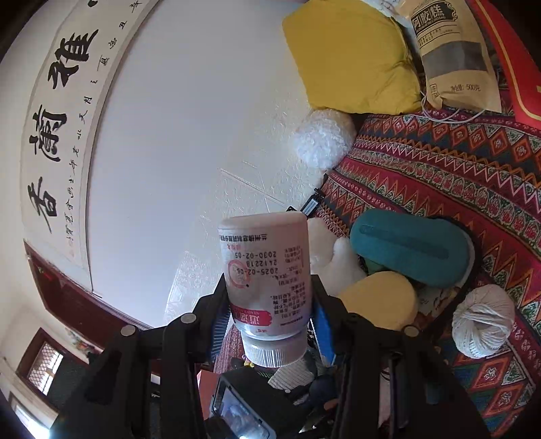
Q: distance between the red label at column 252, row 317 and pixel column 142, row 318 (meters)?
Roughly 1.23 m.
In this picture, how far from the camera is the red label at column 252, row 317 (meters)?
It's about 0.09 m away.
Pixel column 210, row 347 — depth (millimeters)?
Close to 67 mm.
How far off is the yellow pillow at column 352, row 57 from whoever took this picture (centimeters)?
Maybe 30 cm.
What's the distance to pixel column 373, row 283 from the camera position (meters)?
I'd say 0.19 m.
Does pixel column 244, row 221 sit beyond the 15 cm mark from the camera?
no
